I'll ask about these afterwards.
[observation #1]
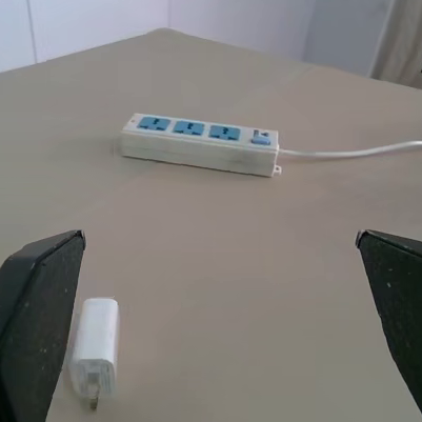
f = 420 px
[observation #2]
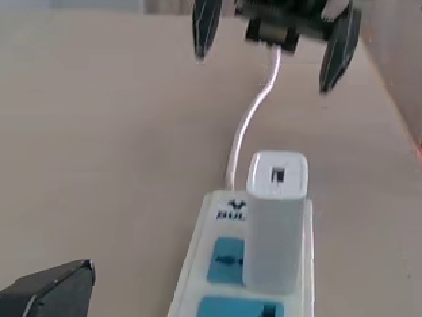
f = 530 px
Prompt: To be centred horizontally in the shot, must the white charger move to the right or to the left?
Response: left

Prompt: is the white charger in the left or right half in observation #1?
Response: left

